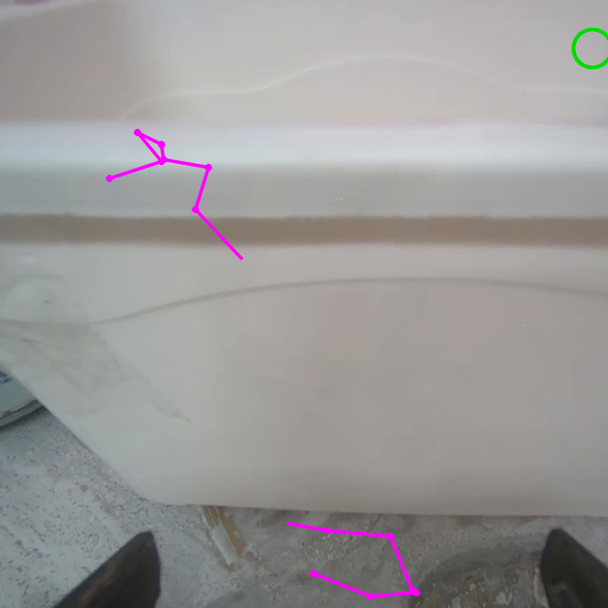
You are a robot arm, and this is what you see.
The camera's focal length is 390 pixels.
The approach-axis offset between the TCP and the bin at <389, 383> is 31 mm.
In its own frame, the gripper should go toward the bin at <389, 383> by 13 mm right and 25 mm up.
